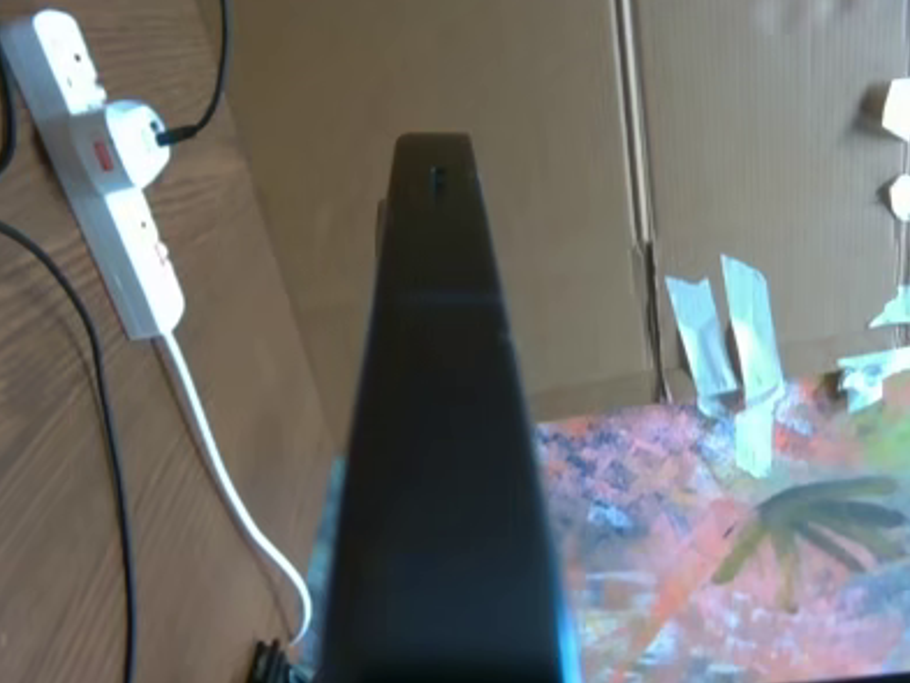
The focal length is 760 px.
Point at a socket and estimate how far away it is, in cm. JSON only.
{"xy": [45, 42], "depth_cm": 43.0}
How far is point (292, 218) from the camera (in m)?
0.896
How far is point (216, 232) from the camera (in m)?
0.720
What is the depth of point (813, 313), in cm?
95.1
